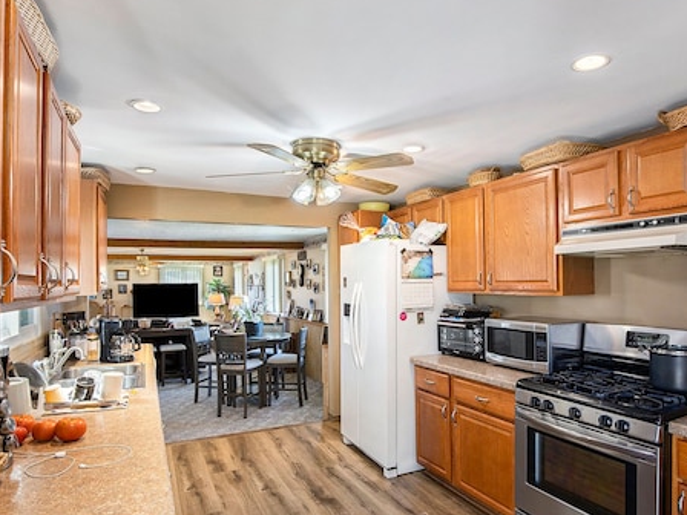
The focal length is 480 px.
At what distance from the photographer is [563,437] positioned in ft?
7.33

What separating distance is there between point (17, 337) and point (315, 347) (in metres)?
4.54

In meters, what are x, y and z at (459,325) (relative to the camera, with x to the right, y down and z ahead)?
(0.85, 0.50, 3.45)

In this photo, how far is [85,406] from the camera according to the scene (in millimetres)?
2334

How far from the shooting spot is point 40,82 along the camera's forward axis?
1.51 m

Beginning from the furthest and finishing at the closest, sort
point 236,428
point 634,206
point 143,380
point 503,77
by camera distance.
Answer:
point 236,428 → point 143,380 → point 634,206 → point 503,77

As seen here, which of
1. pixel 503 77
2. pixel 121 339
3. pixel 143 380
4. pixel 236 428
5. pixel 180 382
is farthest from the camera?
pixel 180 382

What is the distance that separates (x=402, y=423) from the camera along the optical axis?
3535mm

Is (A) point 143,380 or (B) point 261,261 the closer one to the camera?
(A) point 143,380

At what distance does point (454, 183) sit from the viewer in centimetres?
401

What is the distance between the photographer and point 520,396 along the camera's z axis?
98.1 inches

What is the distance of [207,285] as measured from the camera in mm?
12245

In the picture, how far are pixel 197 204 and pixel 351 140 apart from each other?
208cm

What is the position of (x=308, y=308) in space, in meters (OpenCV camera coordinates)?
(-0.51, 0.80, 7.38)

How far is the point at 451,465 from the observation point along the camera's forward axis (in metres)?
3.16

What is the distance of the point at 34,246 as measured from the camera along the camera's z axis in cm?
138

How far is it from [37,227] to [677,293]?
282 centimetres

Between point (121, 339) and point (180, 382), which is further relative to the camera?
point (180, 382)

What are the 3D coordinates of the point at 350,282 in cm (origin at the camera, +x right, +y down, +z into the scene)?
(7, 22, 406)

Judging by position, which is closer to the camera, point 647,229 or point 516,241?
point 647,229

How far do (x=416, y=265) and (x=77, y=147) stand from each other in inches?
88.6

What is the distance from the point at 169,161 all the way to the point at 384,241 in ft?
5.22

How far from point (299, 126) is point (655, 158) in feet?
5.87
